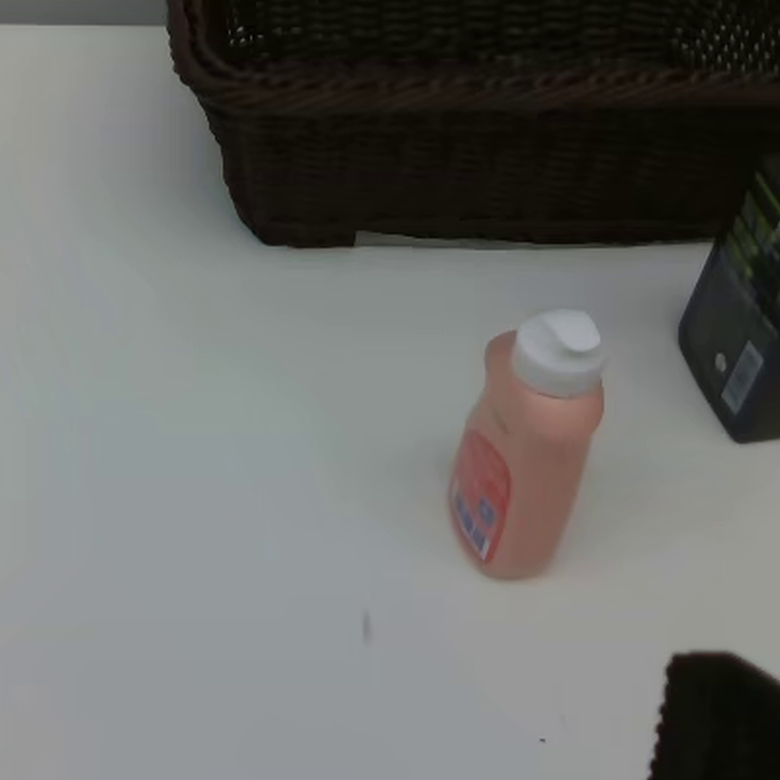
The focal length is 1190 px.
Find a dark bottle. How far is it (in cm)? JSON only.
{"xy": [765, 323], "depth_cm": 45.1}
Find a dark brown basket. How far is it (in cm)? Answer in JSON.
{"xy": [544, 88], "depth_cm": 46.7}
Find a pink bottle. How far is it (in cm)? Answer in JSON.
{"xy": [534, 417], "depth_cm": 38.0}
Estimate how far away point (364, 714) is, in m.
0.406
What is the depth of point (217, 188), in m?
0.587
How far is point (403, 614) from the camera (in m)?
0.432
